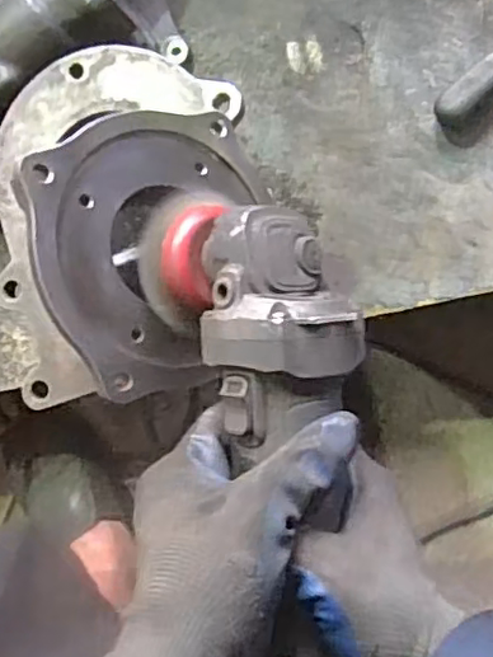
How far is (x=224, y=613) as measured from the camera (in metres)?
0.299

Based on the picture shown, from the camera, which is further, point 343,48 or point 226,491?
point 343,48

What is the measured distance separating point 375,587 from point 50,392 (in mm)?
279

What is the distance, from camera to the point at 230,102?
1.610ft

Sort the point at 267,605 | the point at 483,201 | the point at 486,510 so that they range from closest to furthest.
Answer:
the point at 267,605 → the point at 483,201 → the point at 486,510

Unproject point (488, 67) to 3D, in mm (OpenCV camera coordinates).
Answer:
(194, -209, 580)

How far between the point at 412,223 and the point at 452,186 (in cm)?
4.6

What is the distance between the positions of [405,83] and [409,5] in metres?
0.068

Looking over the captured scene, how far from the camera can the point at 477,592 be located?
29.10 inches

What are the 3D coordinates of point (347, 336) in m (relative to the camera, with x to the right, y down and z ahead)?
(0.050, 0.003, 0.361)

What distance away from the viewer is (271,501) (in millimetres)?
312

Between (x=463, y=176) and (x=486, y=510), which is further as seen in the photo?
(x=486, y=510)

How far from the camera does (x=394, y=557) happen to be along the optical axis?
34.5cm

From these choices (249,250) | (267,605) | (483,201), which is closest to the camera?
(267,605)

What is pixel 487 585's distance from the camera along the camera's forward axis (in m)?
0.737

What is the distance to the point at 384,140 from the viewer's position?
0.620m

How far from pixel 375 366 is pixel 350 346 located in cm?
38.8

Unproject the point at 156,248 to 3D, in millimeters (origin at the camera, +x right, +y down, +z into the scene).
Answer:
(-48, -44, 401)

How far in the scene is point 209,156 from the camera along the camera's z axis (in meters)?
0.446

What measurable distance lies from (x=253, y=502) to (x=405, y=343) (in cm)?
49.9

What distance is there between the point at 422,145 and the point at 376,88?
64 millimetres

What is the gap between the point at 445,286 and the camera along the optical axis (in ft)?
1.967

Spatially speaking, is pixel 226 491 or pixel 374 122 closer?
pixel 226 491
